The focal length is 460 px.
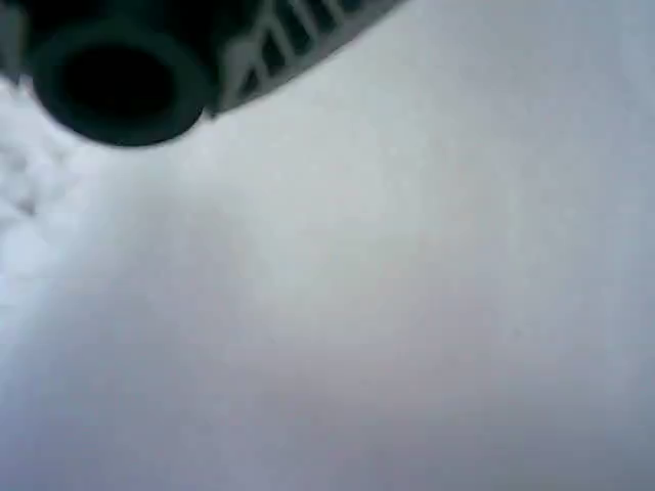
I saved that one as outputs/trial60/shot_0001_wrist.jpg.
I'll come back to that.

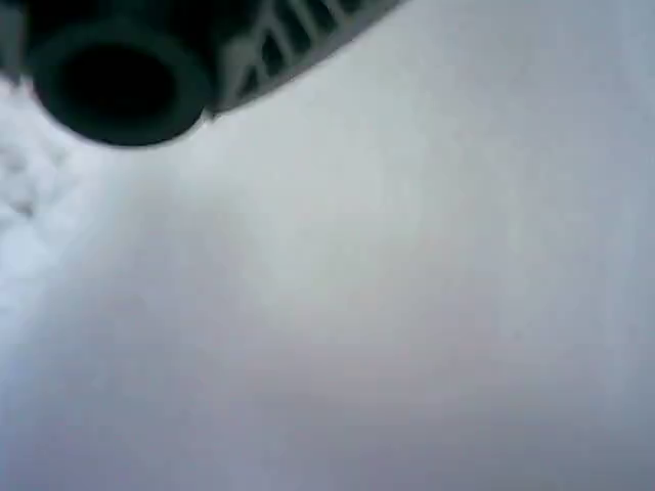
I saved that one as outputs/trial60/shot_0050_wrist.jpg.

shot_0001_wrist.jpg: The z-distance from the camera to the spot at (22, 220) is 18 centimeters.
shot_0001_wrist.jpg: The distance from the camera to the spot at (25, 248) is 18 centimeters.
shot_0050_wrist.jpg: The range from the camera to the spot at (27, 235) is 18 centimeters.
